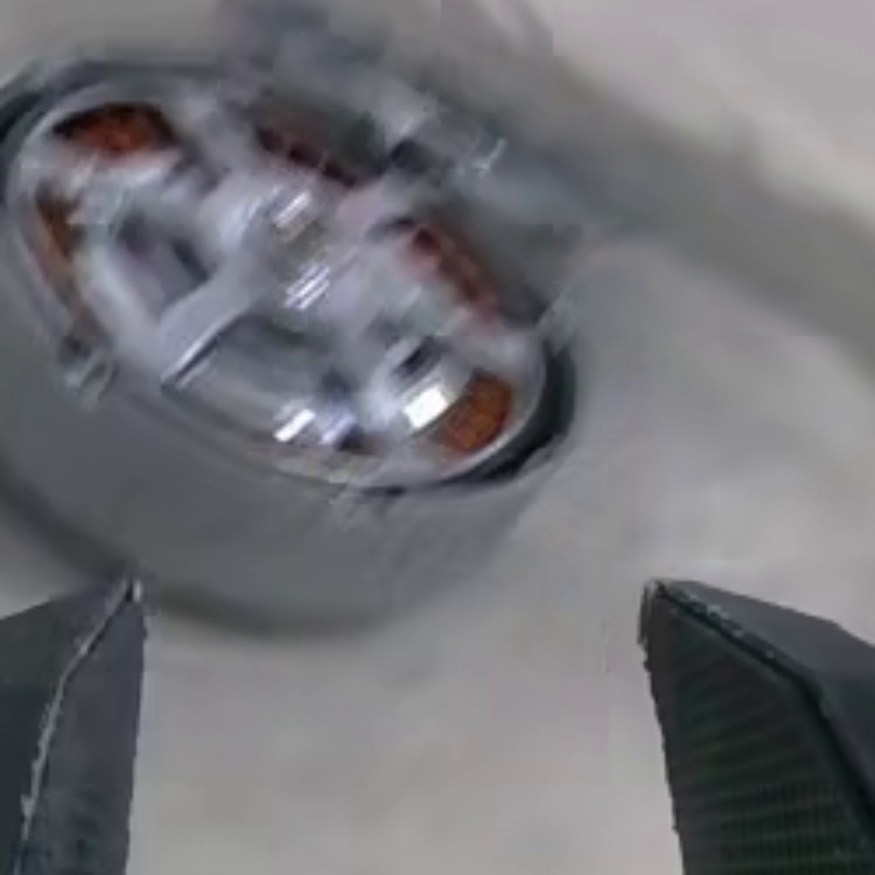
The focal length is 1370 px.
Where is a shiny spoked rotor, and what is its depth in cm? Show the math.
Position in the image: (253, 250)
Endpoints: (4, 207), (547, 343)
Apparent span = sqrt((547 - 4)^2 + (343 - 207)^2) = 560 px
Actual span ≈ 9.0 cm
Depth = focal length * actual span / apparent span = 1370 * 9.0 / 560 = 22.0 cm
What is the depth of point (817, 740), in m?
0.076
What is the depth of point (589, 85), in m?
0.390
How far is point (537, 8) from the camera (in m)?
0.416
